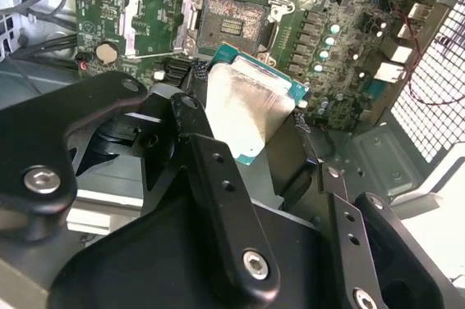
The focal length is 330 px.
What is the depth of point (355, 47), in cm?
31.2
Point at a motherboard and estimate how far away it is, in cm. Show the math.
Position in the image: (308, 0)
Edge pixels: (78, 29), (407, 29)
Size in the image = 407 − 78 = 329 px
Real size ≈ 30.1 cm
Depth = focal length × real size ÷ size in the image = 330 × 30.1 ÷ 329 = 30.2 cm
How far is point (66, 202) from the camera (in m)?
0.061
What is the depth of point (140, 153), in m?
0.106
